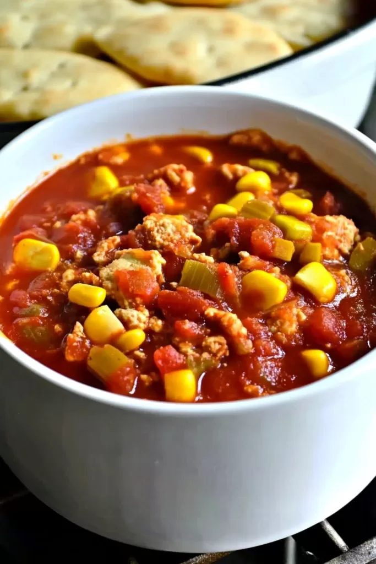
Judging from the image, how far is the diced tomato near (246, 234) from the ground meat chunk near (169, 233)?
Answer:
Approx. 2.1 cm.
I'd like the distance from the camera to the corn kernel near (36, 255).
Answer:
Approx. 26.6 cm.
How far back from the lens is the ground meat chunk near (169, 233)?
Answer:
Approx. 26.4 cm.
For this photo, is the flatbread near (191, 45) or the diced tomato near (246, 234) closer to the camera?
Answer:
The diced tomato.
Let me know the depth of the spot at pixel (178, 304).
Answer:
Approx. 24.6 cm.
